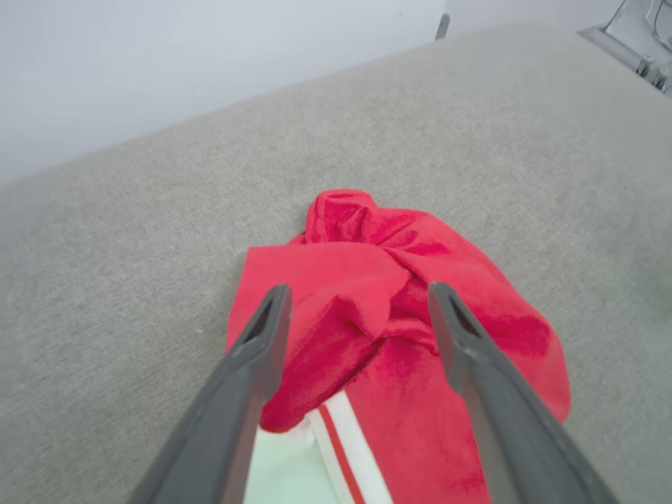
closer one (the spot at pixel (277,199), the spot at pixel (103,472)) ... spot at pixel (103,472)
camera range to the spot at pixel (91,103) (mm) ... 380
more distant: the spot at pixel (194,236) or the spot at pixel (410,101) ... spot at pixel (410,101)
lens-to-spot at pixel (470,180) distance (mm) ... 296
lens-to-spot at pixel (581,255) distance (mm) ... 271
